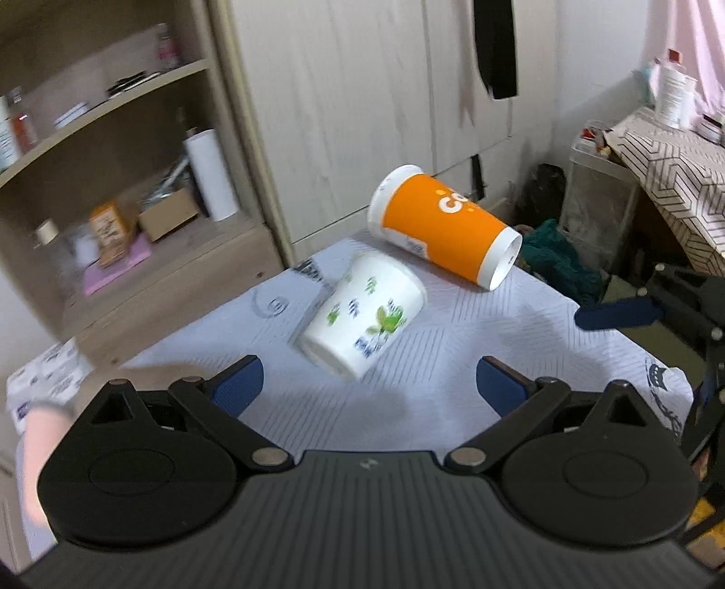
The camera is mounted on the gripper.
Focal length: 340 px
Question: What distance separates the surface at (77, 282) from the camera? No need to be exact. Don't use digits.
Answer: twenty-one inches

Question: Locate an orange cup with one point.
Answer: (447, 227)

Question: Quick one: depth of the white cup? No need to be exact. Don't use digits.
Answer: nine inches

